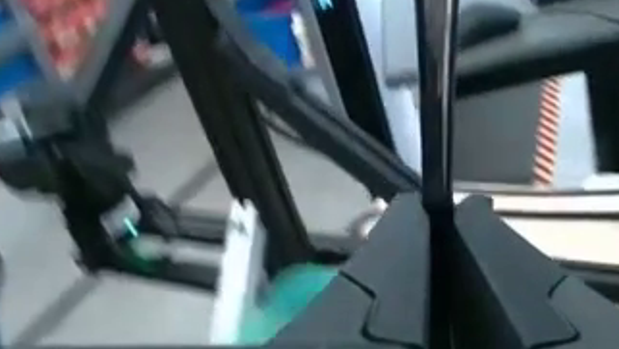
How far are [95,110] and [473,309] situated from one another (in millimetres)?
576

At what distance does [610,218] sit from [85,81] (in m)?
0.485

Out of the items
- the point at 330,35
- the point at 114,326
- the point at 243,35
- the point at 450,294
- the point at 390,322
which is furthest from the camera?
the point at 114,326

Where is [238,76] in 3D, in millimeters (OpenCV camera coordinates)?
(-44, -62, 393)

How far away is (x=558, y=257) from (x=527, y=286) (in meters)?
0.433

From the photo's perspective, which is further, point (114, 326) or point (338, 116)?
point (114, 326)

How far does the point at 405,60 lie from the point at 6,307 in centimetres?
193.2

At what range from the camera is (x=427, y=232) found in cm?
8.7

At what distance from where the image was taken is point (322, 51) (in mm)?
1336

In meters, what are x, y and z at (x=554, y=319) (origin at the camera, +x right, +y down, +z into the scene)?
(0.025, 0.015, 0.063)

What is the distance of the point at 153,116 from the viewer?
3315 millimetres

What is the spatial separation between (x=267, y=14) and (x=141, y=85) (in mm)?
1583

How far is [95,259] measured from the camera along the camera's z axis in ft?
2.113

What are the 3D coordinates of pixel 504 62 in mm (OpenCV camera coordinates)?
(214, -122, 661)

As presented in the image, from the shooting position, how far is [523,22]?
2.309 ft

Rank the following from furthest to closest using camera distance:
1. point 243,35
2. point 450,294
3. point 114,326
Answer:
point 114,326, point 243,35, point 450,294

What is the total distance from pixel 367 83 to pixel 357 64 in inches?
1.85

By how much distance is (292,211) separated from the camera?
46.5 cm

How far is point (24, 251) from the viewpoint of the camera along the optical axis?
2.495 metres

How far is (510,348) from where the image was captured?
0.065 m

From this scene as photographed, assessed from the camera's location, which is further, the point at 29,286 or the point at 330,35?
the point at 29,286

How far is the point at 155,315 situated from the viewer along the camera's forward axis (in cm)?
192.1

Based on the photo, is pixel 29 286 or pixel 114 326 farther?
pixel 29 286
